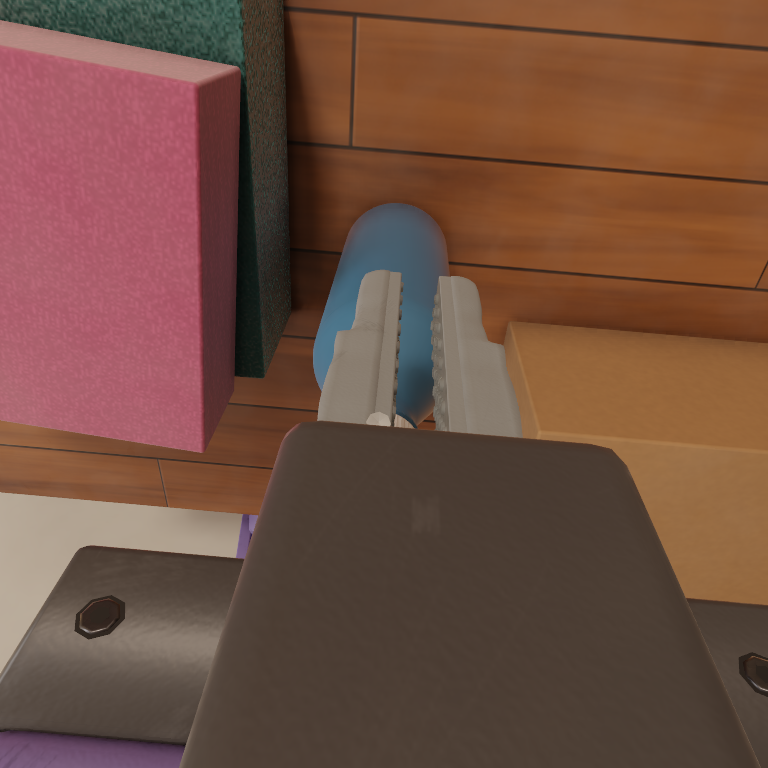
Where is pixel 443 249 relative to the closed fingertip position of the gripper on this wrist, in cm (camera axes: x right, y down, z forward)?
(2.7, -5.8, 18.0)

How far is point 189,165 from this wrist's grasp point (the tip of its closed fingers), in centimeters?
11.6

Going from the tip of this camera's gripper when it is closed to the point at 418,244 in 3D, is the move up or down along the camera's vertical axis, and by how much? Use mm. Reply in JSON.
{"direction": "up", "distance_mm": 53}

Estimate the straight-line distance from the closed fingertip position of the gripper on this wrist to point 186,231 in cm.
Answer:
12.0

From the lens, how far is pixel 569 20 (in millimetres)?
310

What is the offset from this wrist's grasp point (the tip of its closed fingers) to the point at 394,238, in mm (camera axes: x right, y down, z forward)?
(-4, -56, 146)

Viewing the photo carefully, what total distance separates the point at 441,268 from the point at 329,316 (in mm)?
84

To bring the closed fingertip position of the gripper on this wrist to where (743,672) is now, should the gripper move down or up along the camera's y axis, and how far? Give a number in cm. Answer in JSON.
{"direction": "down", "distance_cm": 5.4}

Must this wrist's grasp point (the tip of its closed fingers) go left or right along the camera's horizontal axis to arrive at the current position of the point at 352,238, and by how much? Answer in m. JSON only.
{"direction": "left", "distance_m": 0.029}

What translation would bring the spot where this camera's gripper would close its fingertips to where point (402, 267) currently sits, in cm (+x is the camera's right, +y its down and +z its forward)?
(-0.1, -3.3, 11.4)

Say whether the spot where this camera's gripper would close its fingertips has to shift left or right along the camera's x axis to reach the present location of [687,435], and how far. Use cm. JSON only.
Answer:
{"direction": "right", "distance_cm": 15.9}

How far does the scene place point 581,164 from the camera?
0.352 m

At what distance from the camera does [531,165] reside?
0.354 meters

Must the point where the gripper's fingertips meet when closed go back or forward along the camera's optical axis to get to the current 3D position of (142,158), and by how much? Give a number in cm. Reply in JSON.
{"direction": "forward", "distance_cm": 5.1}

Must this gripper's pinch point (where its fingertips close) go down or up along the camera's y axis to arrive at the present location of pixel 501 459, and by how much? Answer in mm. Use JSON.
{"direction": "down", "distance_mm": 31}

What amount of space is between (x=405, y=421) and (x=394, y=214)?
178 millimetres

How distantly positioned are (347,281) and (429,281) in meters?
0.041

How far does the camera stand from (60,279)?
249 millimetres

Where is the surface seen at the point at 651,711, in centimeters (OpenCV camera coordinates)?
(1.5, 1.8, 3.2)

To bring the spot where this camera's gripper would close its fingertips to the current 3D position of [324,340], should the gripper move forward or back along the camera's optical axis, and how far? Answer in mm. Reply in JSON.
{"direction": "forward", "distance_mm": 88}
